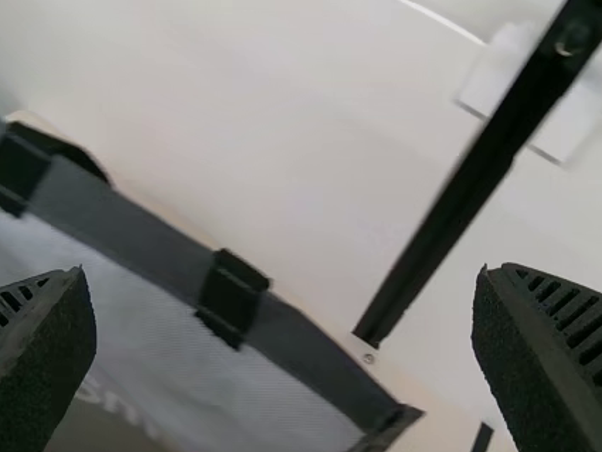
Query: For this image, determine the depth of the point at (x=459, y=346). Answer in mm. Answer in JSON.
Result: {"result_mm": 629}
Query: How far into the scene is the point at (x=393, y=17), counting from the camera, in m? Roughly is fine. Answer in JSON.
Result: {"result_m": 0.47}
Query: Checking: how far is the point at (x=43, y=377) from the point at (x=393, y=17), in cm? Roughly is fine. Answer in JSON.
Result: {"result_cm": 44}
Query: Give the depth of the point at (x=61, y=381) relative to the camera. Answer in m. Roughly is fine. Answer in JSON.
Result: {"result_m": 0.10}
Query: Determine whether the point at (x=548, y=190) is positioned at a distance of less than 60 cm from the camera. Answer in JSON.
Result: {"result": true}
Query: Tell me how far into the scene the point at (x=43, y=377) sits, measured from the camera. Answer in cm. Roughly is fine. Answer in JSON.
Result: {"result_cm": 9}
